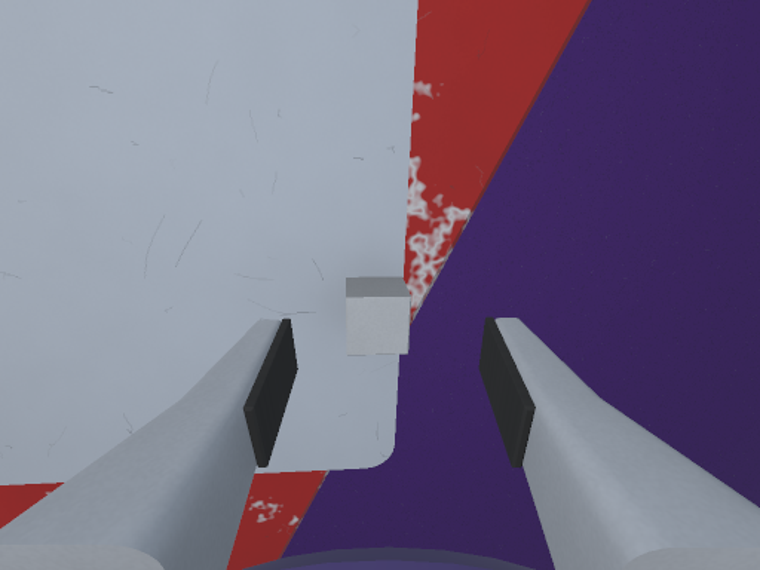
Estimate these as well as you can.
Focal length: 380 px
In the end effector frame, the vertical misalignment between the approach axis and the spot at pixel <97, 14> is 7.7 cm up.
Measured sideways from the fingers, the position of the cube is 0.3 cm to the left.
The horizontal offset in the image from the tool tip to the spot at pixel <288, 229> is 3.3 cm to the left.
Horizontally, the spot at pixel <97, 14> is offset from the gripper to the left.
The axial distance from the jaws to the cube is 1.7 cm.
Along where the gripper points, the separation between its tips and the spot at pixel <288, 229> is 3.7 cm.
